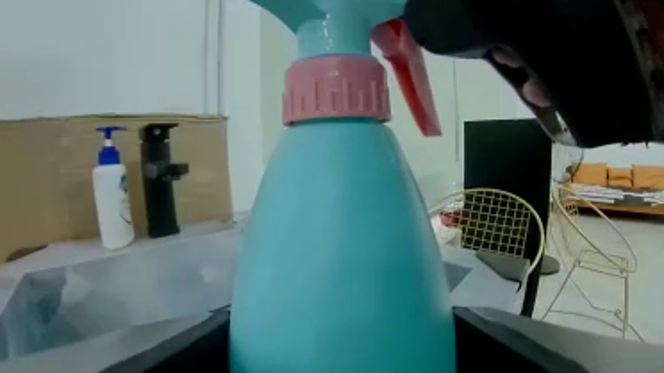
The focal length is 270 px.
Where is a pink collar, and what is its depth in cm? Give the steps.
Pixel: (334, 91)
Endpoints: (334, 55), (336, 118)
Size in pixels = sqrt((336 - 334)**2 + (118 - 55)**2) = 63 px
Actual size ~ 1.6 cm
Depth = focal length * actual size / size in pixels = 270 * 1.6 / 63 = 6.9 cm
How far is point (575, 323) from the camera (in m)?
1.091
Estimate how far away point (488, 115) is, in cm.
305.4
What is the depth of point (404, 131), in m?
1.553
